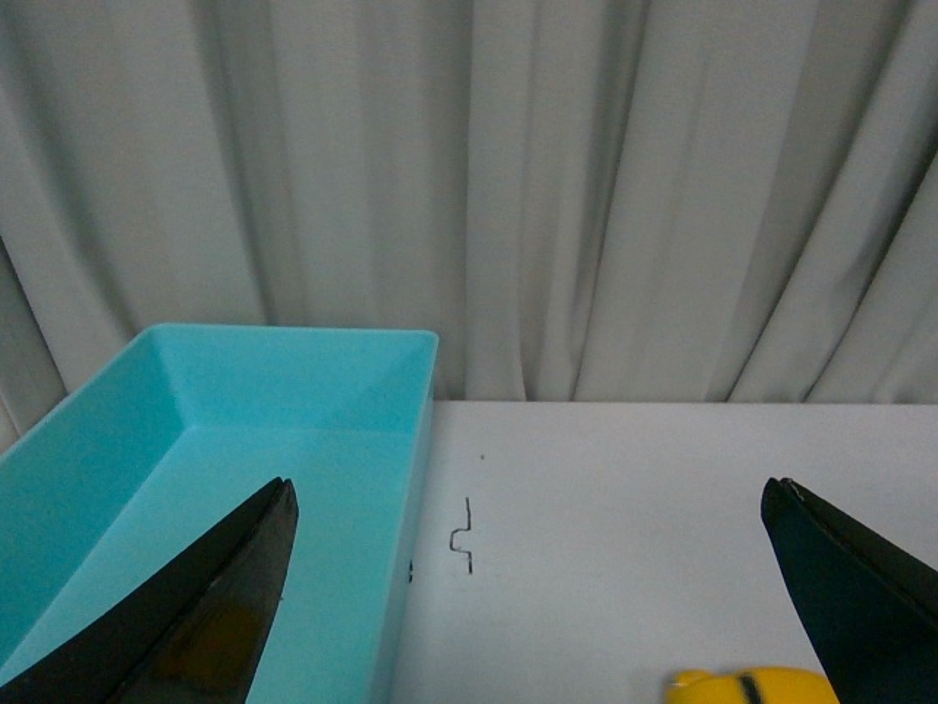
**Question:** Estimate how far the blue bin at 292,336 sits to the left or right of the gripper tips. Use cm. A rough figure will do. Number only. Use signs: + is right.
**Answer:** -15

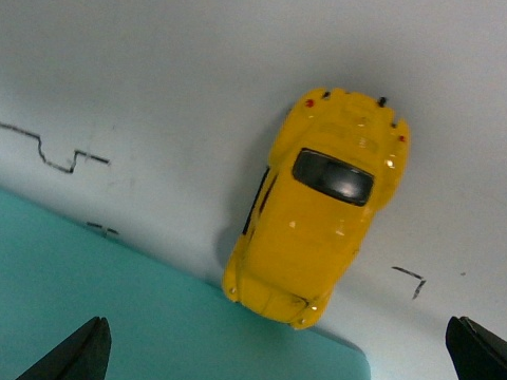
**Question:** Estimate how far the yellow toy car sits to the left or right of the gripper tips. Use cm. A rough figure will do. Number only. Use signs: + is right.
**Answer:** 2

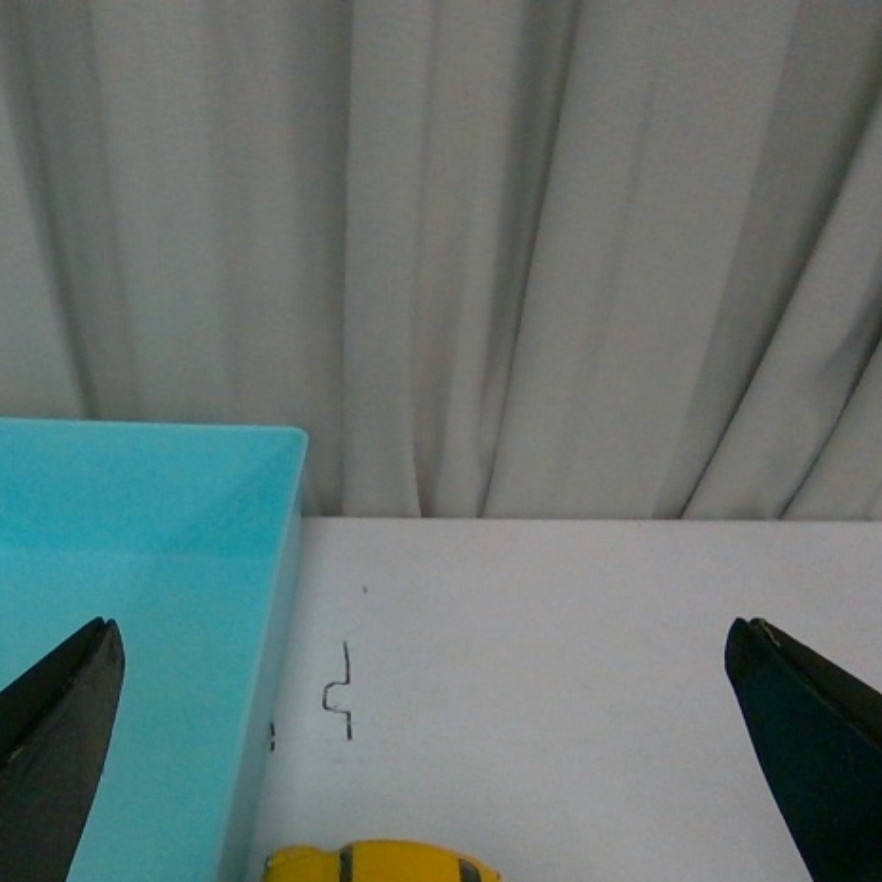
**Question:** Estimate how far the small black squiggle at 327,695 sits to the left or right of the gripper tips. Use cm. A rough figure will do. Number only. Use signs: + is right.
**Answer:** -2

